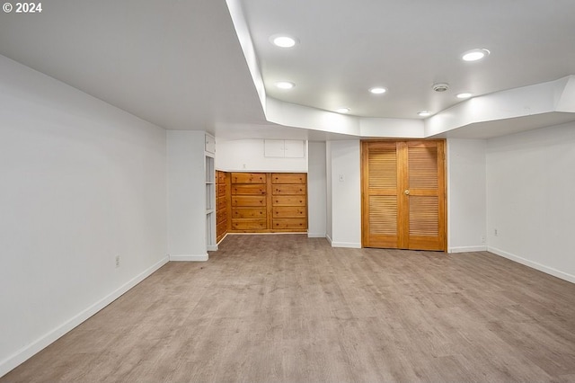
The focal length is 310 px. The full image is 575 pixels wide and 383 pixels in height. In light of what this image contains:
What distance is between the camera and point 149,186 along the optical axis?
4.02m

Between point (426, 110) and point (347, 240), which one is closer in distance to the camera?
point (426, 110)

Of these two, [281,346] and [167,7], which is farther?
[281,346]

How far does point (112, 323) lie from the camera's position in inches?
103

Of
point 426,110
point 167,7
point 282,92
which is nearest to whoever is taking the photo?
point 167,7

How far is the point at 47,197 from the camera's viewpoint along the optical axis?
7.52 ft

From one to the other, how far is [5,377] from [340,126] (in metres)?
4.37

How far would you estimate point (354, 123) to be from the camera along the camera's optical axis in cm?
493

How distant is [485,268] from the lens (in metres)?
4.20

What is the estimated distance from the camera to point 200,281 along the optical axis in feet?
12.2

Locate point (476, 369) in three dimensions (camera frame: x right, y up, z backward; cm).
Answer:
(120, -113, -194)

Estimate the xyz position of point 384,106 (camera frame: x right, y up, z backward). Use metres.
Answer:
(1.35, 1.18, -4.23)

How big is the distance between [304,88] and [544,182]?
3.43 meters

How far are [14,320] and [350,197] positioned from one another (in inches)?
182

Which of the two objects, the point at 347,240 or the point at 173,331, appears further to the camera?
the point at 347,240

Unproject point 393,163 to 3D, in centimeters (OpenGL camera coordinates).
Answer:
(187, 50, -535)

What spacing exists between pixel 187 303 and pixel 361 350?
177cm

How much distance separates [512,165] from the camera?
4.56 m

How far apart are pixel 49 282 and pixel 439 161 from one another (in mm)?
5371

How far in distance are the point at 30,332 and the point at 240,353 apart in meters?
1.46

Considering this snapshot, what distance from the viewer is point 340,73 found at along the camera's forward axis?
2.90 meters

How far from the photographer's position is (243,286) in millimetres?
3564

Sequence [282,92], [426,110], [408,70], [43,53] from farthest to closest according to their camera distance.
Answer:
[426,110] → [282,92] → [408,70] → [43,53]
